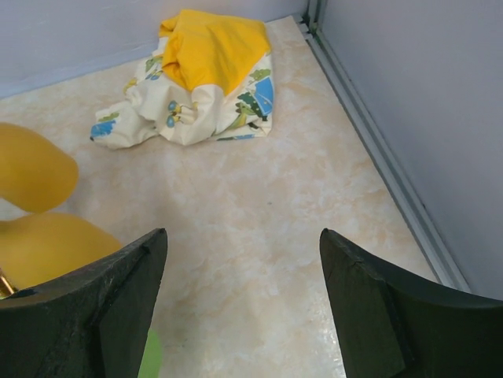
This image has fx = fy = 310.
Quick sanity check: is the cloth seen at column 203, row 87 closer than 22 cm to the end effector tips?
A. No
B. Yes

A. No

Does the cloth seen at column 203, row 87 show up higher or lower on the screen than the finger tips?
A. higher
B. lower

A. higher

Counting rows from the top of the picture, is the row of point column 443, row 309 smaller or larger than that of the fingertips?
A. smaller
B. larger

B. larger

